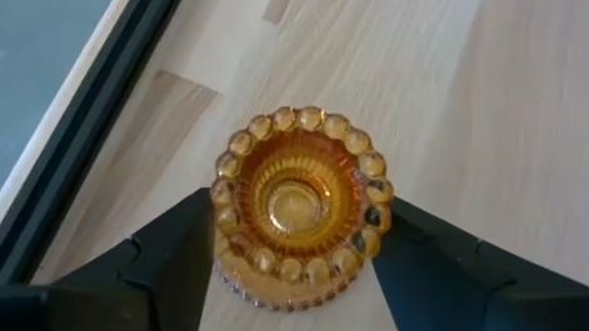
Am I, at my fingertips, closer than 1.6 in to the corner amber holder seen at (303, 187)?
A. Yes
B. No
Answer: A
